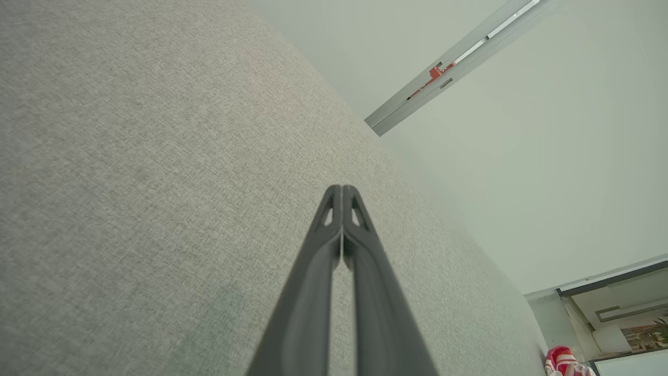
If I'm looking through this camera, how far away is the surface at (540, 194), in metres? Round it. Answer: 0.77 metres
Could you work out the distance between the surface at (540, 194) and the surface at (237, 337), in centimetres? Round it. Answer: 94 centimetres
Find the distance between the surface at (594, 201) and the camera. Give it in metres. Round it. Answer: 0.75 metres
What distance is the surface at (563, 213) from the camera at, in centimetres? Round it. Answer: 79 centimetres
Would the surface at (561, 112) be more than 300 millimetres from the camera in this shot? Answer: Yes
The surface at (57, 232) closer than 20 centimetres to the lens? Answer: Yes
